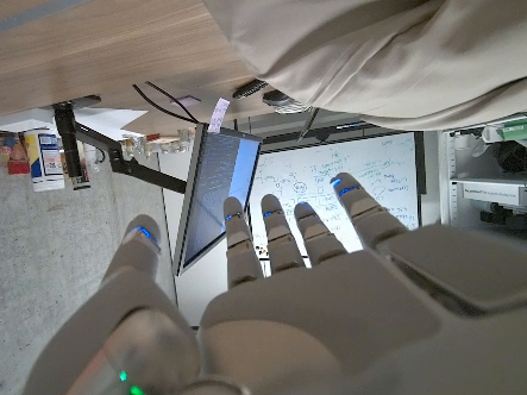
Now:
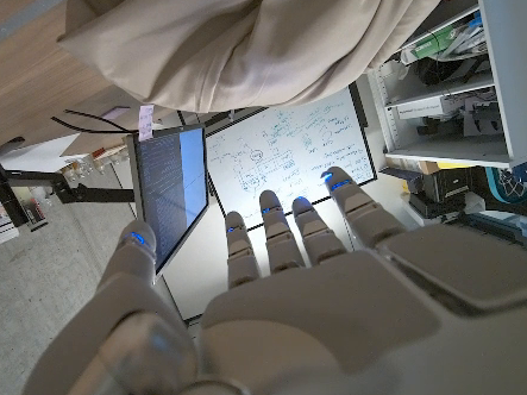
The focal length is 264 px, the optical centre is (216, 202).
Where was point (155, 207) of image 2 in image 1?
[200, 201]
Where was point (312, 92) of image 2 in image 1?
[459, 112]
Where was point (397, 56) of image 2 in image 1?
[478, 131]
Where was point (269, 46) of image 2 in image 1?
[448, 39]
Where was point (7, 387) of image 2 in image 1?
[10, 327]
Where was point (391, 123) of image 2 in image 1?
[453, 199]
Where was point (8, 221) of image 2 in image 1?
[60, 172]
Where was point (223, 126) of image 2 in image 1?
[277, 149]
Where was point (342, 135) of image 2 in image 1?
[395, 194]
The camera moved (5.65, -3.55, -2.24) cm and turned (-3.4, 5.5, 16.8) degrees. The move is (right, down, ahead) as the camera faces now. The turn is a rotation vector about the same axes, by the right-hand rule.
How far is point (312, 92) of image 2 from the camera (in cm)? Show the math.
In image 1: (459, 112)
Lens distortion: small, but non-square pixels can throw off triangulation
Depth by eye ≈ 25.1 cm
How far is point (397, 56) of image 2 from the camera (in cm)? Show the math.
In image 1: (478, 131)
Lens distortion: small, but non-square pixels can throw off triangulation
Depth by eye ≈ 172.6 cm
